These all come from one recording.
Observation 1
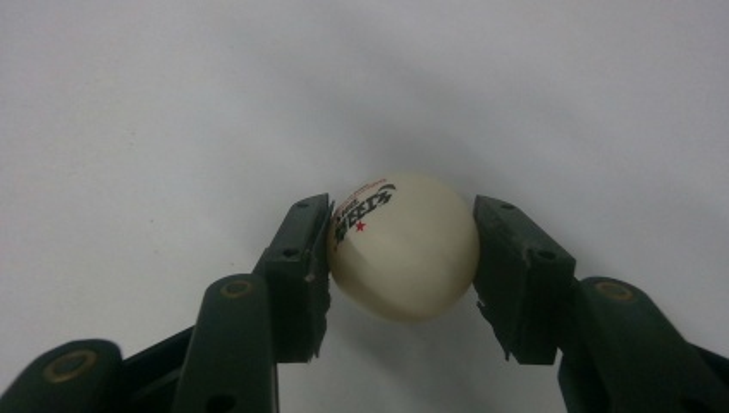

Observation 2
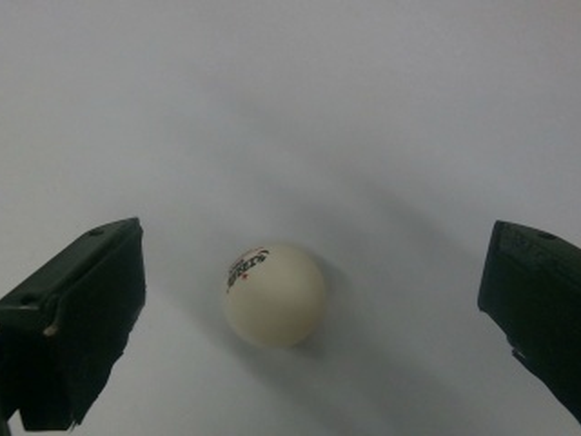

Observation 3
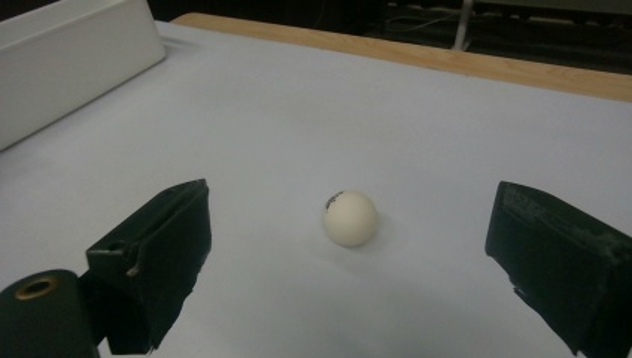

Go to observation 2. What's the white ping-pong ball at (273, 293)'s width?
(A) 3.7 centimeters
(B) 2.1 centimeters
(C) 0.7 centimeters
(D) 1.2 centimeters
(A) 3.7 centimeters
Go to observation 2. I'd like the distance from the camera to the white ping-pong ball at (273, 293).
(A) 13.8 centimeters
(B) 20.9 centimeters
(A) 13.8 centimeters
